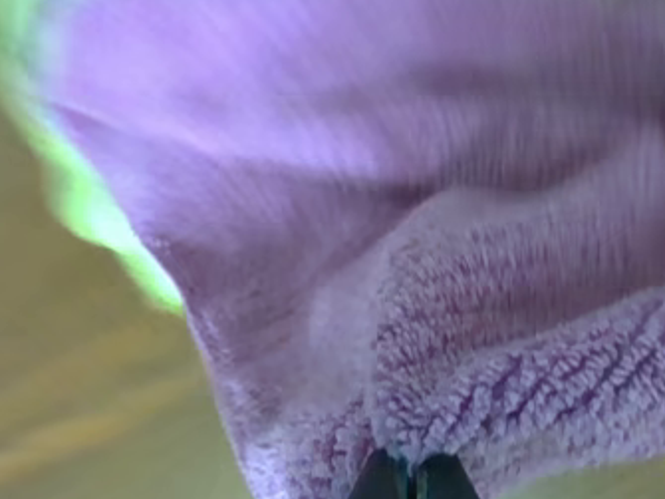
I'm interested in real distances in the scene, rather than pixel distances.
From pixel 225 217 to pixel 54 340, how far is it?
0.102 metres

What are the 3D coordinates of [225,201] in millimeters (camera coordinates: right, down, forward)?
(-40, -18, 255)

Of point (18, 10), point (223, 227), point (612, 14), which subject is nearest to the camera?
point (612, 14)

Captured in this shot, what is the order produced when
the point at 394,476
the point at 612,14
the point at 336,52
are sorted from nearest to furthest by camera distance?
the point at 394,476
the point at 612,14
the point at 336,52

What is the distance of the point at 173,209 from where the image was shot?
26.0 cm

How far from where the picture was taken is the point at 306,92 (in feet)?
0.789

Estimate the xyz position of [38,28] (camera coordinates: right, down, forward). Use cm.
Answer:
(-11.6, -8.8, 27.0)

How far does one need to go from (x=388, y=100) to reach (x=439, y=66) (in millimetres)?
22

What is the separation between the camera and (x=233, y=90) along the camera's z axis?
24.7cm

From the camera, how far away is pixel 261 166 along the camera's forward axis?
0.250 metres

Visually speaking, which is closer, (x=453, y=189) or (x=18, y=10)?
(x=453, y=189)

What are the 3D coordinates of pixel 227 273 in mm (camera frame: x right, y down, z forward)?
(-40, 9, 253)

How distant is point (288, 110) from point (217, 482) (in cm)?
15.0

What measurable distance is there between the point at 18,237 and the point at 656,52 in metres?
0.271

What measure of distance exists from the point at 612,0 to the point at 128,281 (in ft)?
0.713

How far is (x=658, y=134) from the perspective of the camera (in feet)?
0.688

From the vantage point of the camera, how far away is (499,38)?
221mm

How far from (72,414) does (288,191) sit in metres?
0.139

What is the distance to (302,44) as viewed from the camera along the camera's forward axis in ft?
0.777

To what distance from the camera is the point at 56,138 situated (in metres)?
0.285

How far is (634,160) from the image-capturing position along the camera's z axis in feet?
0.686

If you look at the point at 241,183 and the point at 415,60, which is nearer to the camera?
the point at 415,60

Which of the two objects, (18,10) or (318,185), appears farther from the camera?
(18,10)
